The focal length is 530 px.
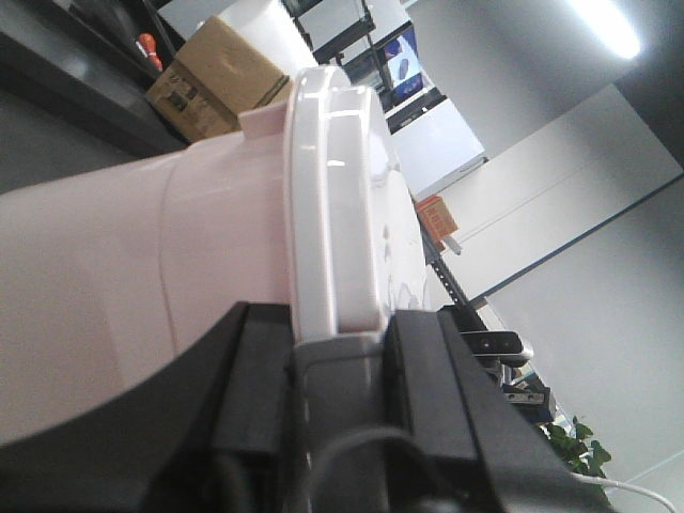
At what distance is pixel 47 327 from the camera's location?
0.501 feet

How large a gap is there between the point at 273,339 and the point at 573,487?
0.174 feet

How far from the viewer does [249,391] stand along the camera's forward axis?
8.5 cm

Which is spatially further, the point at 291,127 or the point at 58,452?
the point at 291,127

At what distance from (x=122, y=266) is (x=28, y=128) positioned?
2.312 feet

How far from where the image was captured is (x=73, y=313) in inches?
6.03

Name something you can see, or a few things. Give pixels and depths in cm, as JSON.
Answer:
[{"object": "cardboard box", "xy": [214, 81], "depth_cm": 111.5}, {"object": "bin", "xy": [128, 246], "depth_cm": 14.8}, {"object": "grey handle clip", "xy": [337, 386], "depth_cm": 9.4}]

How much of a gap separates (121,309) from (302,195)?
0.07 meters

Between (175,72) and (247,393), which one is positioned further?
(175,72)

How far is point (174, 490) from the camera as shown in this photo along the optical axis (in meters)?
0.07

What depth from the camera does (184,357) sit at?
0.09 meters

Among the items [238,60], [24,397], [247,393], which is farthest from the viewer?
[238,60]

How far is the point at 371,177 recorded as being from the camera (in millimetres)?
117

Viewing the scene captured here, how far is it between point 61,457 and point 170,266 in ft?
0.27

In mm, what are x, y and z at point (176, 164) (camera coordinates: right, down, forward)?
(-46, -21, 160)

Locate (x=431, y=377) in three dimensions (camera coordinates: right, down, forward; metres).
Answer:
(0.017, 0.024, 0.088)

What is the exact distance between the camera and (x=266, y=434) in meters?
0.08

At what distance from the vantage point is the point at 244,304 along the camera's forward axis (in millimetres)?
112
